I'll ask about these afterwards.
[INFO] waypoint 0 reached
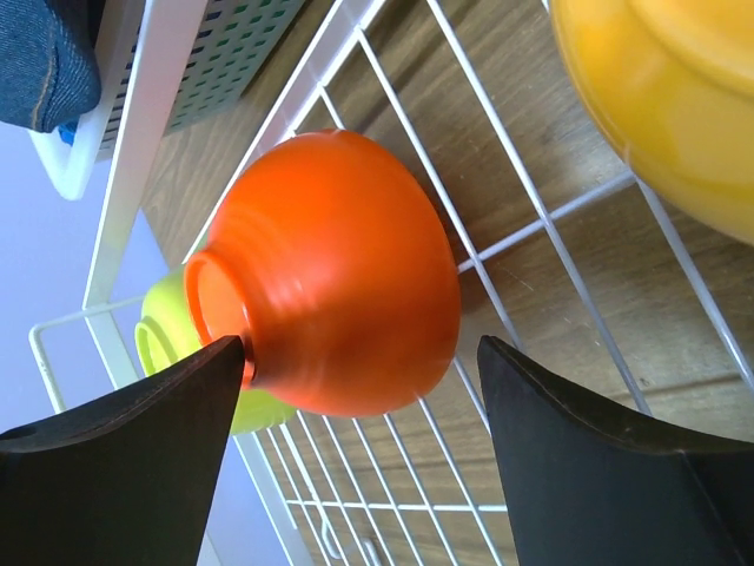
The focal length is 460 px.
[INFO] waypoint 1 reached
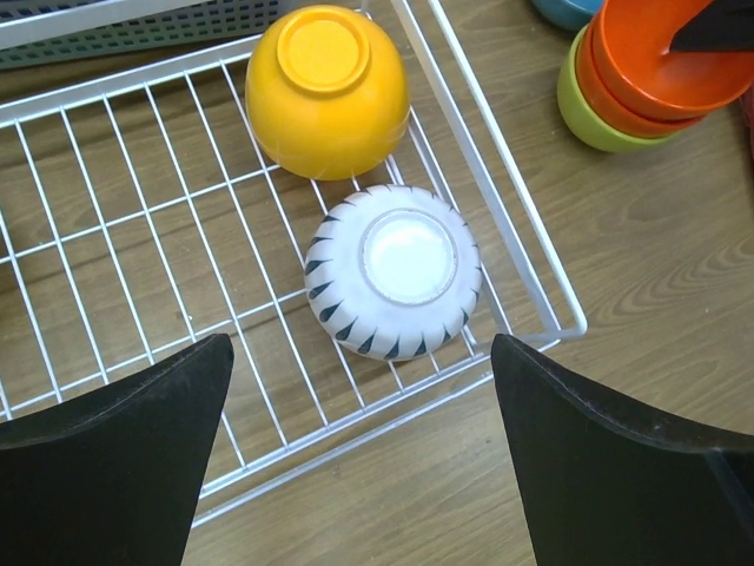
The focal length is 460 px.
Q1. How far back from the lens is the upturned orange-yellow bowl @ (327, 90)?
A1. 25.5 centimetres

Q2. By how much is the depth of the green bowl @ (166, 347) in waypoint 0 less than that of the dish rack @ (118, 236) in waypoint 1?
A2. 9.5 centimetres

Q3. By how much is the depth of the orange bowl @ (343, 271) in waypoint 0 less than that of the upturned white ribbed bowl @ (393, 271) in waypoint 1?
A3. 11.2 centimetres

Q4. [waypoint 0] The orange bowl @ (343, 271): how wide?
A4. 9.9 centimetres

